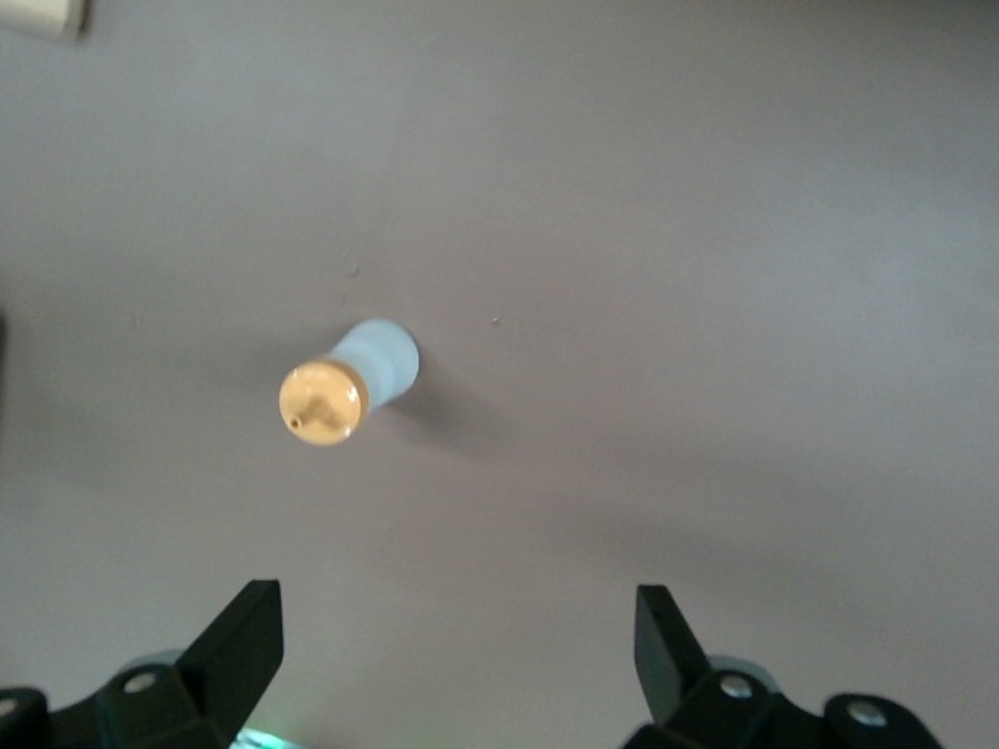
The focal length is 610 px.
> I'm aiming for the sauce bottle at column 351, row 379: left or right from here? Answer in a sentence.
With respect to the fingers, the sauce bottle at column 351, row 379 is located on the left.
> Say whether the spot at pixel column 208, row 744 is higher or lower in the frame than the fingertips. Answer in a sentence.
The spot at pixel column 208, row 744 is lower in the frame.
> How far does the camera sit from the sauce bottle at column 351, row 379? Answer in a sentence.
From where the picture was taken, the sauce bottle at column 351, row 379 is about 38.2 centimeters away.
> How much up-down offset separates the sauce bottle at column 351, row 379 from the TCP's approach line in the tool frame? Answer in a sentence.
For the arm to point straight at the sauce bottle at column 351, row 379, its up/down shift in the gripper's own frame is 3.2 centimeters up.
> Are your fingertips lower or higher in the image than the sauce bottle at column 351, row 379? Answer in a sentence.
The fingertips are lower in the image.
